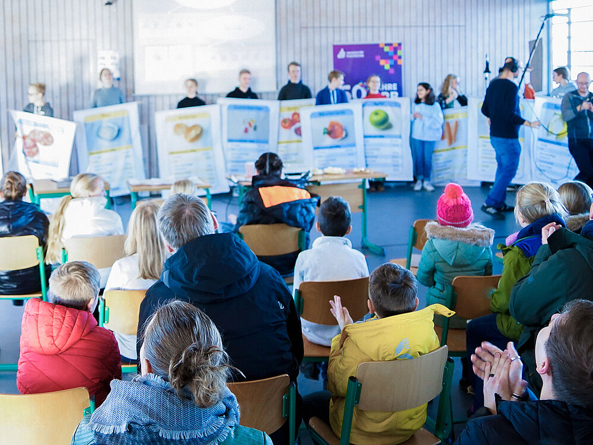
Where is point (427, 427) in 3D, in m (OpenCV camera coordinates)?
(0.62, 0.96, 3.05)

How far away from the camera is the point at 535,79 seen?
10.2m

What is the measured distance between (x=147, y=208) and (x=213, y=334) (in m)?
1.96

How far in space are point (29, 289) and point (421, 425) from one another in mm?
2860

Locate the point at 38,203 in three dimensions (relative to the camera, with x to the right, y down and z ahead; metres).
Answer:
(-2.56, -0.19, 6.47)

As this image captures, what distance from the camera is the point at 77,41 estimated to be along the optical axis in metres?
9.30

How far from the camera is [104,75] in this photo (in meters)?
8.88

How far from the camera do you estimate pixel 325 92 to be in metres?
9.14

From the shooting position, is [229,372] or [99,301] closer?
[229,372]

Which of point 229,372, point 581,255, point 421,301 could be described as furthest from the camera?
point 421,301

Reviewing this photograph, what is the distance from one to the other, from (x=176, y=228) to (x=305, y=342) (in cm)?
96

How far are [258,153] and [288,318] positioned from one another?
22.6ft

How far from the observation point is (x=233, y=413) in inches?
53.7

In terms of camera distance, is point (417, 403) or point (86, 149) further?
point (86, 149)

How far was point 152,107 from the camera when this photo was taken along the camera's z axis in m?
9.54

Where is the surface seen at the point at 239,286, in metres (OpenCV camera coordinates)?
(-0.19, 0.22, 2.17)

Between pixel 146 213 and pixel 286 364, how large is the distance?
133 centimetres

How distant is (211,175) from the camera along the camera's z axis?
29.6 feet

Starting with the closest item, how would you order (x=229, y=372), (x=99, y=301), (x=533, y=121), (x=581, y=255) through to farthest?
(x=229, y=372), (x=581, y=255), (x=99, y=301), (x=533, y=121)

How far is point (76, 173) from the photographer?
9234 mm

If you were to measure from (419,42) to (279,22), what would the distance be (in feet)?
7.32

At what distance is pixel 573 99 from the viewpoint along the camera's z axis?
297 inches

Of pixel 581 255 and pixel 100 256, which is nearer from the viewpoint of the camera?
pixel 581 255
